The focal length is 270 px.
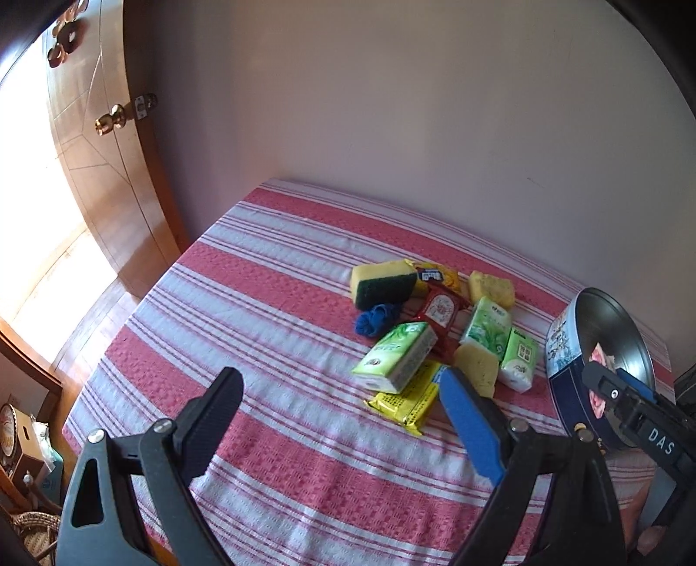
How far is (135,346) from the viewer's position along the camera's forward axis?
0.255 m

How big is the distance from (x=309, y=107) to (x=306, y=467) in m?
0.523

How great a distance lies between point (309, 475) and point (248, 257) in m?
0.281

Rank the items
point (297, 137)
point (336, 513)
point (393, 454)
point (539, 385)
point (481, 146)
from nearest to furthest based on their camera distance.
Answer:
point (336, 513) < point (393, 454) < point (539, 385) < point (481, 146) < point (297, 137)

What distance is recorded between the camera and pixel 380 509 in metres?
0.177

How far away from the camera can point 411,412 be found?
0.206 metres

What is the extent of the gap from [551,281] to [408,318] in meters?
0.307

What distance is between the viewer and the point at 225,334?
27.8cm

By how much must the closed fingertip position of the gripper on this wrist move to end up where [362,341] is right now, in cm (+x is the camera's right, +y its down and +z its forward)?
(2.4, 1.2, 15.2)

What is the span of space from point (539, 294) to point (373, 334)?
0.985 ft

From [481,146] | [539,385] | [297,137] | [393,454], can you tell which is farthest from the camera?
[297,137]

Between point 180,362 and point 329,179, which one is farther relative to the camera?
point 329,179

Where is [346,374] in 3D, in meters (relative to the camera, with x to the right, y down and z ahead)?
(0.006, 0.076, 0.258)

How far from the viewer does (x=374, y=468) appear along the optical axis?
20.2 centimetres

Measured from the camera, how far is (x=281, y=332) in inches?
11.16

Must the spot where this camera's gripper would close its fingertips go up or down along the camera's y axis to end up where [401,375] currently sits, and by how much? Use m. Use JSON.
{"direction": "down", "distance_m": 0.030}

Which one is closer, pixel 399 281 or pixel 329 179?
pixel 399 281

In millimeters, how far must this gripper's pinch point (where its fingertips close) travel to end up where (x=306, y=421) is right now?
128

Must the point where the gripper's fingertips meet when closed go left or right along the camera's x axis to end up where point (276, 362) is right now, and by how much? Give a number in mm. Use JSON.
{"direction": "left", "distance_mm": 64}

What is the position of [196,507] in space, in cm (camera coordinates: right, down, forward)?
(-3.5, 5.0, 4.3)

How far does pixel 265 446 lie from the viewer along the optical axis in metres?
0.209

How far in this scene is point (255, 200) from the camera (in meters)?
0.451

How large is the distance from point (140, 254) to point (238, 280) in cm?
76.8

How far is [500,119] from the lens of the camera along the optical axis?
10.63 inches

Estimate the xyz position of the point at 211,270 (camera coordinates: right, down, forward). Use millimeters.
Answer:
(-176, -38, 336)

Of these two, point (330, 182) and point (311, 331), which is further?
point (330, 182)

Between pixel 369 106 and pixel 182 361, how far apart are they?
0.447 m
